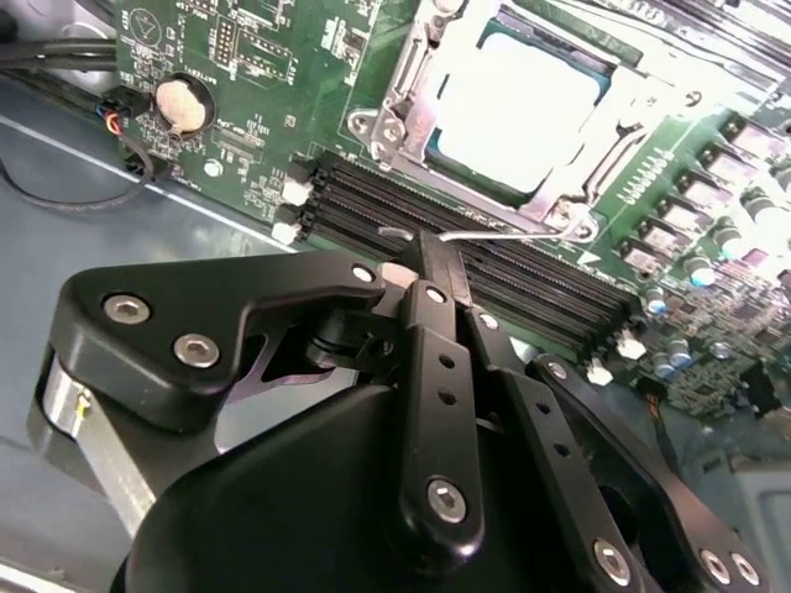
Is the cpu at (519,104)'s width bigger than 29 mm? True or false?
True
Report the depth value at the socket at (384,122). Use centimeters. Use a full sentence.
The socket at (384,122) lies at roughly 17.4 cm from the camera.
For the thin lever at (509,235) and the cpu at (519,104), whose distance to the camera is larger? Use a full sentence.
Given the thin lever at (509,235) and the cpu at (519,104), the farther one from the lens is the thin lever.
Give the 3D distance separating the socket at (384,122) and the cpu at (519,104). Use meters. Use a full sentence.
The socket at (384,122) and the cpu at (519,104) sit about 0.047 m from each other.
